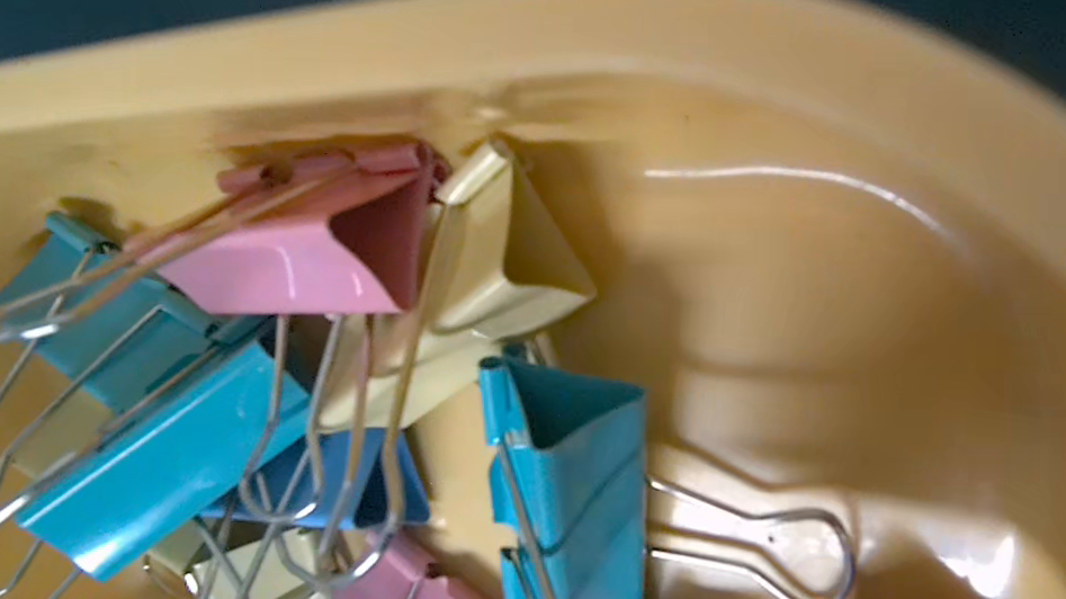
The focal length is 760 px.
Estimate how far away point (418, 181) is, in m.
0.117
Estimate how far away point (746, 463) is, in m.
0.122
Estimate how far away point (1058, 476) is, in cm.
10.2
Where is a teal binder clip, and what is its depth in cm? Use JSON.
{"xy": [567, 423], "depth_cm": 11.1}
